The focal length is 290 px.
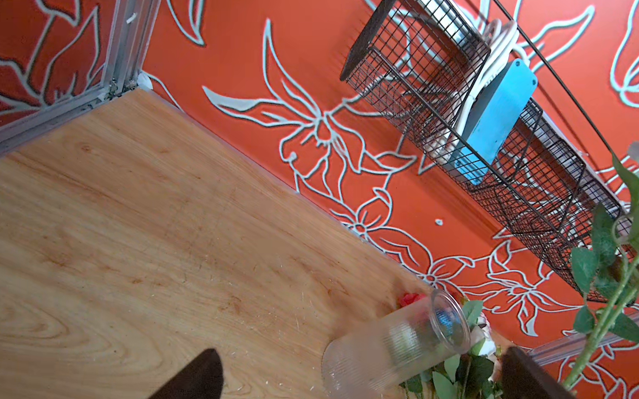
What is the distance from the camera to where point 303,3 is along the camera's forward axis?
42.1 cm

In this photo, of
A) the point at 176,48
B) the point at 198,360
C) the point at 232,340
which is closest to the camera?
the point at 198,360

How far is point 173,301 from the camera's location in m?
0.364

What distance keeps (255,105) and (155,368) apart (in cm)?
38.7

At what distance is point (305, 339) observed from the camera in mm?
424

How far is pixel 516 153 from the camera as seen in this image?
0.461 metres

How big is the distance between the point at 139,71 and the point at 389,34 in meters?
0.425

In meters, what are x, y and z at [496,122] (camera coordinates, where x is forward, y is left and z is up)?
(0.344, -0.231, 0.095)

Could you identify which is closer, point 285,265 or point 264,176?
point 285,265

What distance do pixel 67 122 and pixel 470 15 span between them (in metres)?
0.554

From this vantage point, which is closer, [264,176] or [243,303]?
[243,303]

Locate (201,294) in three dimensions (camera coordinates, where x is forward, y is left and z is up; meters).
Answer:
(0.384, 0.144, -0.111)

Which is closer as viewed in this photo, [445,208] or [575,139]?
[575,139]

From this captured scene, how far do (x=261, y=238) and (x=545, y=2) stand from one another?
0.517 metres

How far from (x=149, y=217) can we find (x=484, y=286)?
717 millimetres

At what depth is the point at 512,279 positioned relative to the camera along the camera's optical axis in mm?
645

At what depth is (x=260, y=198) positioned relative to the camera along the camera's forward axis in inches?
20.97

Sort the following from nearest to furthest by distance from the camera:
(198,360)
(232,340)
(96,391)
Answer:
1. (198,360)
2. (96,391)
3. (232,340)

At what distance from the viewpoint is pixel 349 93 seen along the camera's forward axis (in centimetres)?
48.3

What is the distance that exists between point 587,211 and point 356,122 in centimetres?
48.2

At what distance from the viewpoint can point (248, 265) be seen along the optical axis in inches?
17.44

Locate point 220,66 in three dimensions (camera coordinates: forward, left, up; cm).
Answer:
(50.5, 16.0, 20.8)

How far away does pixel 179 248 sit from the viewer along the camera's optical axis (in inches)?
15.92
